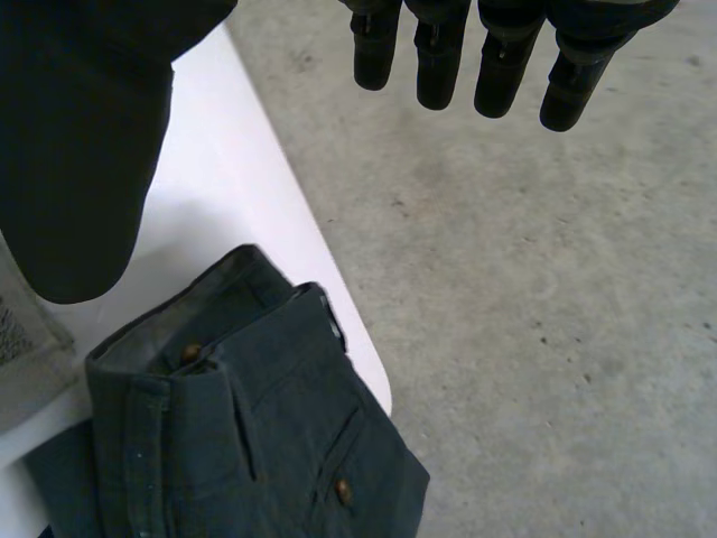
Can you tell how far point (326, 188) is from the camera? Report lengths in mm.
562 mm
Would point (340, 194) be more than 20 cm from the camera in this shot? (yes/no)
yes
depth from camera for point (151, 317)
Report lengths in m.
0.242 m
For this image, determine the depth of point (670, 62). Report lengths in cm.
44.9 cm
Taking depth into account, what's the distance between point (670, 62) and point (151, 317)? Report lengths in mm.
538 mm
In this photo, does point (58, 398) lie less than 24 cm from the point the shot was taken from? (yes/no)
yes
